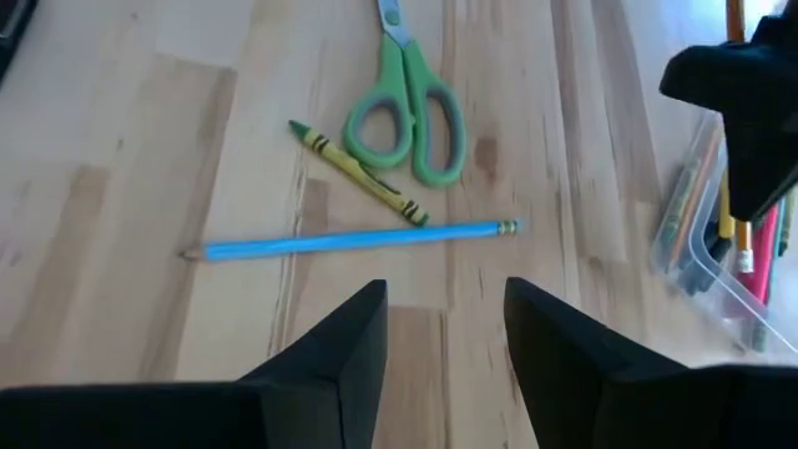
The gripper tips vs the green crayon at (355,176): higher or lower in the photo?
lower
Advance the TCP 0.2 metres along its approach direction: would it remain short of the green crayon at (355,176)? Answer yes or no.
no
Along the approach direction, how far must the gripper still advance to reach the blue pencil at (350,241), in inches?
3.9 inches
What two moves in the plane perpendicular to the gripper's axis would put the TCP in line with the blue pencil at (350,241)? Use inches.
left: 1.6 inches, then down: 1.1 inches
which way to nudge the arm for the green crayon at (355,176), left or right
left
